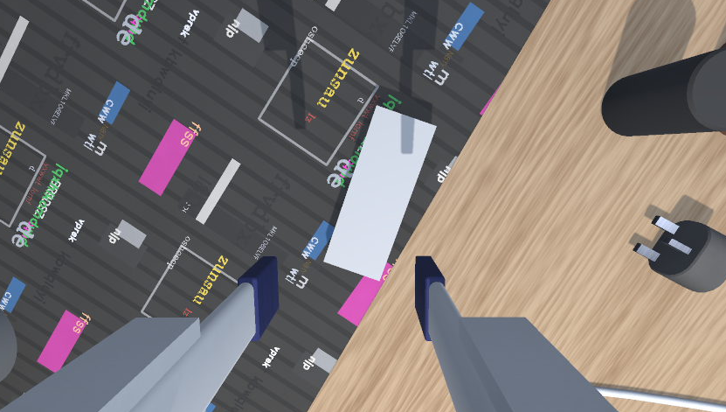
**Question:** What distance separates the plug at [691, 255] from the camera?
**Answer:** That's 0.231 m.

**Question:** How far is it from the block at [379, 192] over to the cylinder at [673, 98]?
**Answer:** About 0.164 m, straight-line.

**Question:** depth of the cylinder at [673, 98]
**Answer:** 0.188 m from the camera.

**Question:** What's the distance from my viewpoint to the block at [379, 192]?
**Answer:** Roughly 0.241 m from the viewpoint.

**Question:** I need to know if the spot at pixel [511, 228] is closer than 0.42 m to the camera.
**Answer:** Yep

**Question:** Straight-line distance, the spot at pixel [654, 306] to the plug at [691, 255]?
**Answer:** They're about 0.057 m apart.

